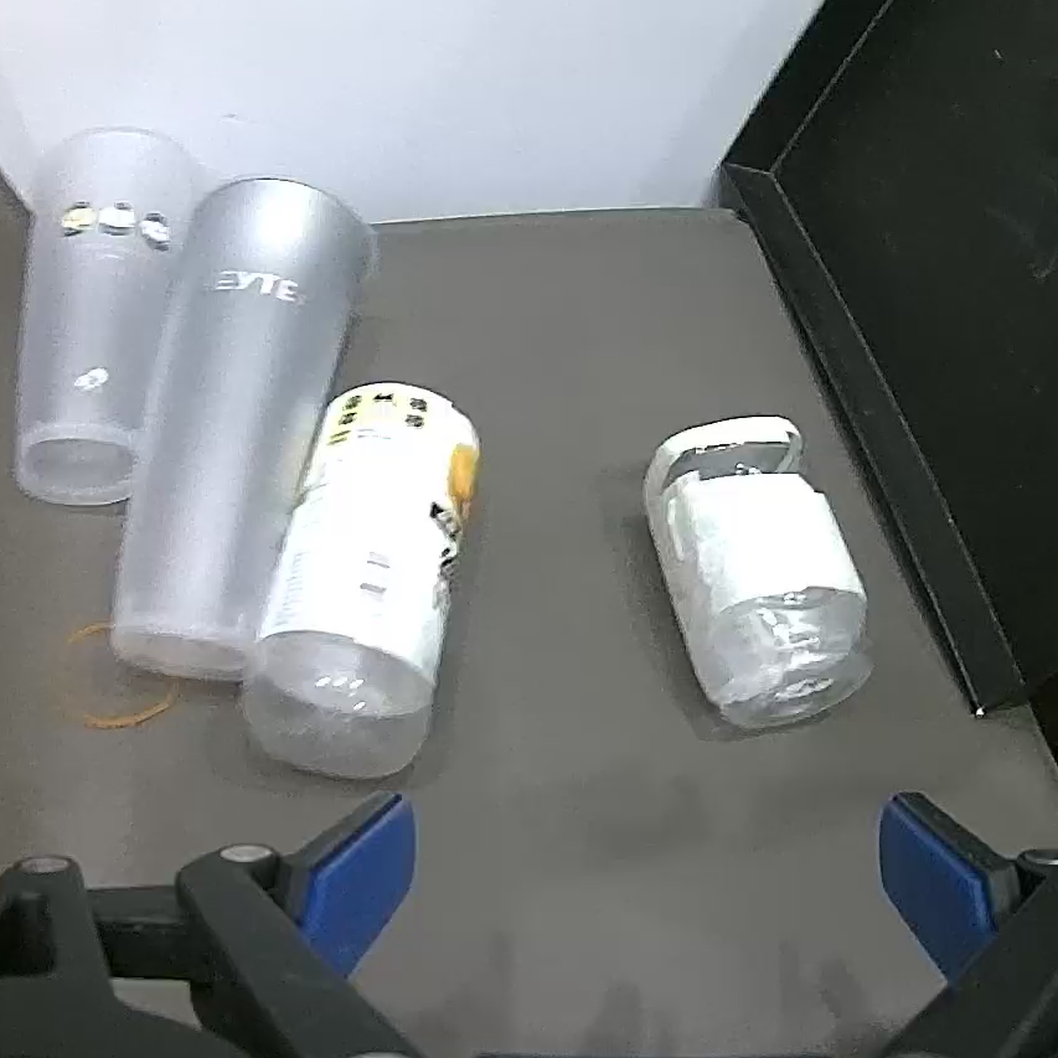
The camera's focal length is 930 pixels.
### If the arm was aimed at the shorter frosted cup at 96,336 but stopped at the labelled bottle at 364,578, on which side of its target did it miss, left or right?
right

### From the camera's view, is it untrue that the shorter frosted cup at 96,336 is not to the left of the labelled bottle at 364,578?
yes

